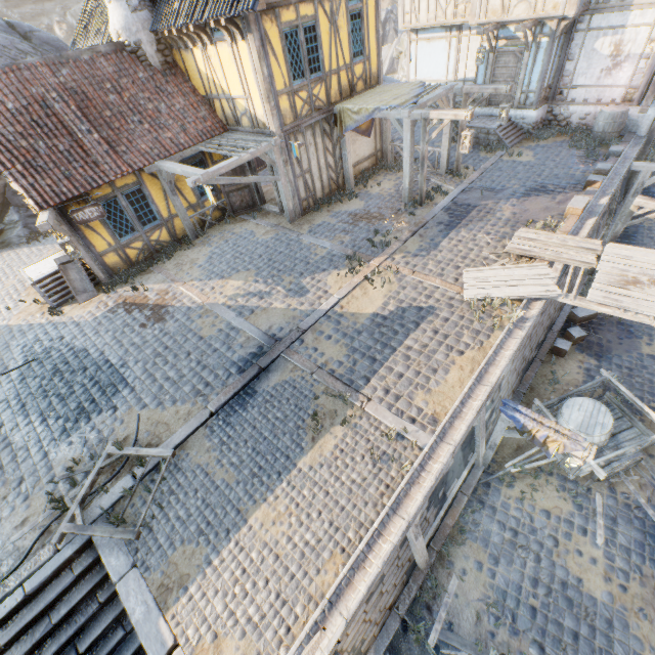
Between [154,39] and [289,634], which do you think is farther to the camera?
[154,39]

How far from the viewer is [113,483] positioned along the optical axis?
627 centimetres

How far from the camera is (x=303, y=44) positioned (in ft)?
32.5

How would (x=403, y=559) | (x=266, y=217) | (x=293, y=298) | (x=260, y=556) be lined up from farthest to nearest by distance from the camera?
(x=266, y=217)
(x=293, y=298)
(x=403, y=559)
(x=260, y=556)

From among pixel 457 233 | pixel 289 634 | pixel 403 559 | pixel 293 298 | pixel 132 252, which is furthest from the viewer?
pixel 132 252

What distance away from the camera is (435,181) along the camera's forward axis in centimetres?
1303

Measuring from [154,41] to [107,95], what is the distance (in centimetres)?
245

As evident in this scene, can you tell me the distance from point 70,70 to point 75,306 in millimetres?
7166

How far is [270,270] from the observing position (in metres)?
10.5

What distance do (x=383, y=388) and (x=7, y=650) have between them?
7.32 metres

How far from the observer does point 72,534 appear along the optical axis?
18.6 feet

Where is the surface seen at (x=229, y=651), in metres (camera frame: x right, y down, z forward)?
(-1.31, 4.34, 4.39)

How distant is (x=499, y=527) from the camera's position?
24.9ft

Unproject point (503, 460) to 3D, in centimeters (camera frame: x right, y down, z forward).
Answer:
(460, 347, 859)

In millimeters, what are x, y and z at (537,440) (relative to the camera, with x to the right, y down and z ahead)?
(3964, 2131, 6172)

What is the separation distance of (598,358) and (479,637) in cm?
842

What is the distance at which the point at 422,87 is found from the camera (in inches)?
444

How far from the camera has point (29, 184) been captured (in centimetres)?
891

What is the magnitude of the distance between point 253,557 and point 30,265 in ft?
42.2

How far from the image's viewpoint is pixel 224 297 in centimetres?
987

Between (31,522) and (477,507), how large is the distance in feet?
30.5

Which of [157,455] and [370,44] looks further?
[370,44]

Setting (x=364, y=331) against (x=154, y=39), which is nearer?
(x=364, y=331)
